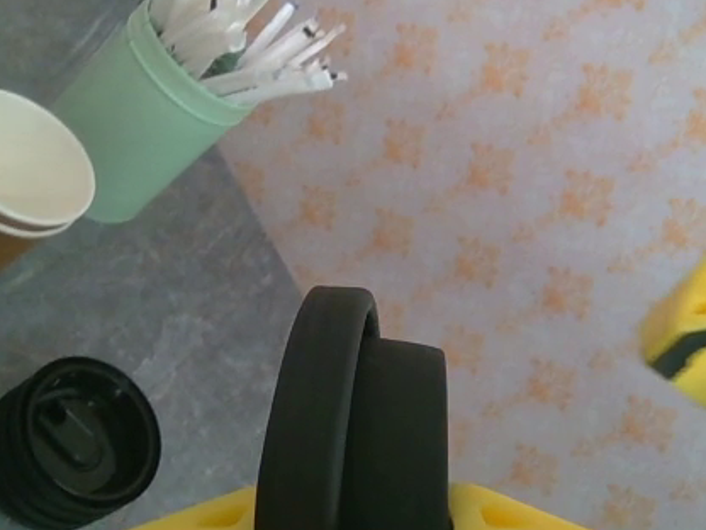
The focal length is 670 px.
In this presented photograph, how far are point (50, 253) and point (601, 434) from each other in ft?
1.699

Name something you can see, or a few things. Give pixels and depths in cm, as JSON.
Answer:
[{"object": "lid", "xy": [72, 444], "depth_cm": 37.2}]

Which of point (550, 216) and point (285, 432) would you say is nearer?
point (285, 432)

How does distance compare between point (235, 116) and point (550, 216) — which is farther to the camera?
point (550, 216)

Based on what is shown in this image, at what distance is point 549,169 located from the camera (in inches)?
24.82

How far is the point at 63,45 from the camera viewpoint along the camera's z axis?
609mm

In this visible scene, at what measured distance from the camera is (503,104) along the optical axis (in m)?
0.640

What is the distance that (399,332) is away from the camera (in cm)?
72.5

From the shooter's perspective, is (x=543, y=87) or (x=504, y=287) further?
(x=504, y=287)

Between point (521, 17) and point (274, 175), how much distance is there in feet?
1.031

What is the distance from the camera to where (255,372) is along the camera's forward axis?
58.3 centimetres

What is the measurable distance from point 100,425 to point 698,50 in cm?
54.7

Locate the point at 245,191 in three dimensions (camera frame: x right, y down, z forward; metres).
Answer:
(-0.127, -0.087, 0.789)

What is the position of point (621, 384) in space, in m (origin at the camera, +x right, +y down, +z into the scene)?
(0.255, 0.113, 0.630)

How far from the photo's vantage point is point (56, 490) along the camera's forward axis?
0.335 metres

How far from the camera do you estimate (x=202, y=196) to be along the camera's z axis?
2.146 ft

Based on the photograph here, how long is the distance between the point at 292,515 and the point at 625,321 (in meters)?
0.609

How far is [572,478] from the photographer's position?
66.4 cm
